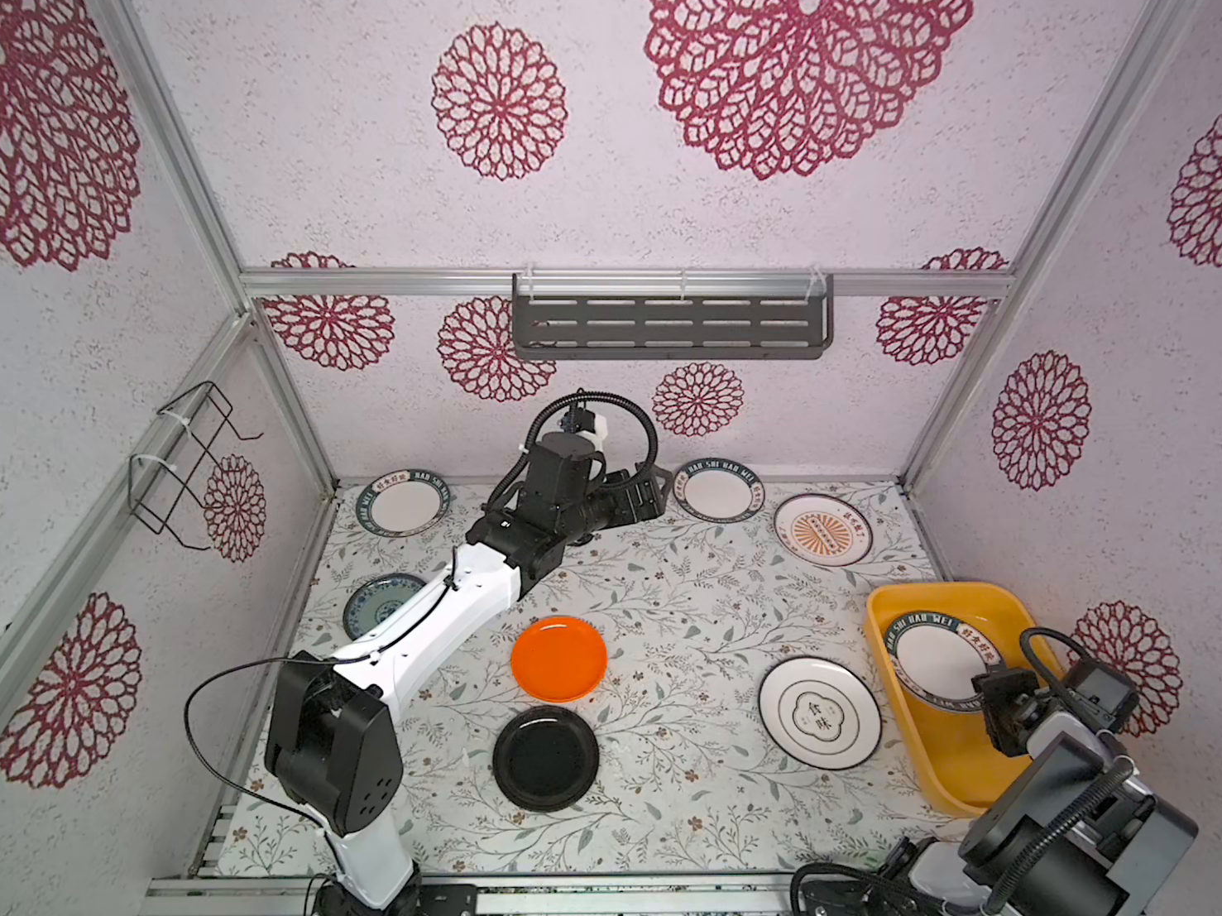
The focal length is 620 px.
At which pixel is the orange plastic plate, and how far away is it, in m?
(557, 659), 0.989 m
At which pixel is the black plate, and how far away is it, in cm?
(546, 758), 87.6 cm
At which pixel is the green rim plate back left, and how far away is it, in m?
(394, 504), 1.206 m
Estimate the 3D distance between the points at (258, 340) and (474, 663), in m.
0.629
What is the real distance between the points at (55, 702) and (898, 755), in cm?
104.4
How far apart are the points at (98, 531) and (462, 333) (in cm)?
59.7
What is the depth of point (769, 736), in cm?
89.5
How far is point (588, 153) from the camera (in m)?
0.833
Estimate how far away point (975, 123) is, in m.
0.813
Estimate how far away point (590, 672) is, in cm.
96.8
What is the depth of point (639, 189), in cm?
86.7
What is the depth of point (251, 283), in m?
0.947
